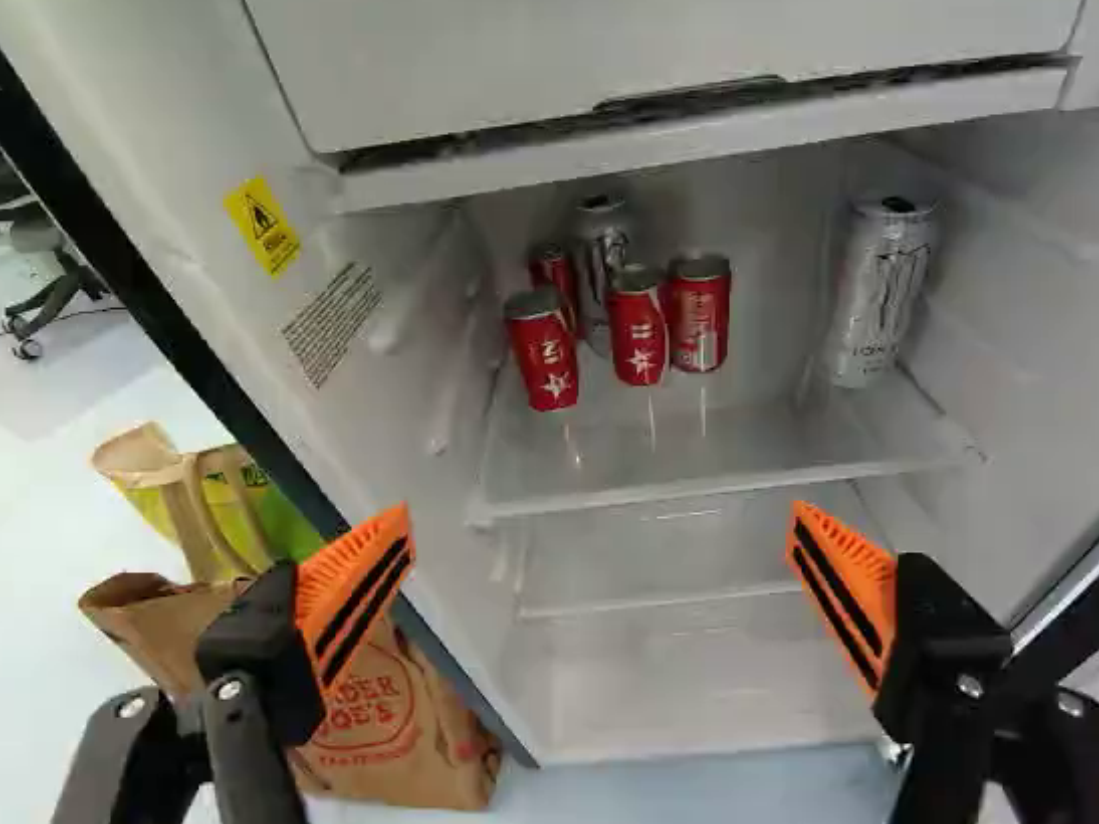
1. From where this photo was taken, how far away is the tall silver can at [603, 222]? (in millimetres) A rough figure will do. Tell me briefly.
Somewhere near 420 millimetres.
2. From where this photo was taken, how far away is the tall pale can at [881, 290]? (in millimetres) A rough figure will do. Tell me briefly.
Somewhere near 366 millimetres.
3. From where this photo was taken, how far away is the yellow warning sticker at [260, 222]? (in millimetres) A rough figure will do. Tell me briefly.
Somewhere near 186 millimetres.
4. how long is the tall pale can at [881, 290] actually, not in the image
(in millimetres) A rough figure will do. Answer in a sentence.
I'd say 154 millimetres.
